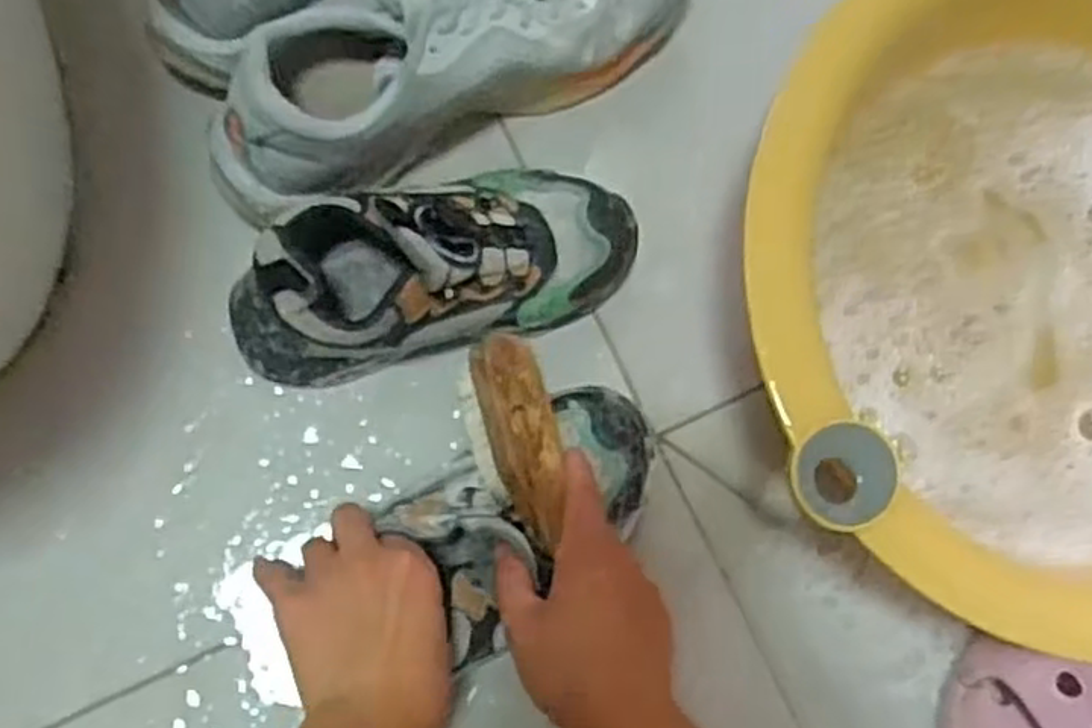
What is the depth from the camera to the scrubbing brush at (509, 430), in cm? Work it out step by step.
Opposite edges: (495, 333), (549, 554)
Actual span across the line of sight ≈ 11.4 cm
Apparent span = sqrt((549 - 495)^2 + (554 - 333)^2) = 228 px
Focal length ≈ 990 px
Depth = focal length * actual span / apparent span = 990 * 11.4 / 228 = 49.5 cm
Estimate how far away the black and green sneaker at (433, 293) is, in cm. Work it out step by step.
Opposite edges: (228, 316), (633, 214)
Actual span across the line of sight ≈ 22.4 cm
Apparent span = sqrt((633 - 228)^2 + (316 - 214)^2) = 418 px
Depth = focal length * actual span / apparent span = 990 * 22.4 / 418 = 53.1 cm
